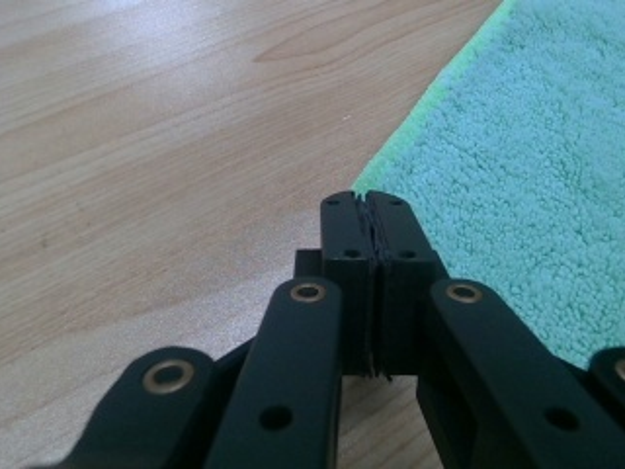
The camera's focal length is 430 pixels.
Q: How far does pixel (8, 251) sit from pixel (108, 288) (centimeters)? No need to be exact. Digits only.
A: 3
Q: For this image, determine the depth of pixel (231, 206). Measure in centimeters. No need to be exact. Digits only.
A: 12
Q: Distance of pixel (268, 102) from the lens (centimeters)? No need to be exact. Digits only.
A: 14
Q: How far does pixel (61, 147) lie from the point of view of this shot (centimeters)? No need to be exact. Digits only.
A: 13
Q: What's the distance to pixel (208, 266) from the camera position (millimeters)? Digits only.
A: 110
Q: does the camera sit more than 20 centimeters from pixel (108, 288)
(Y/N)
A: N.
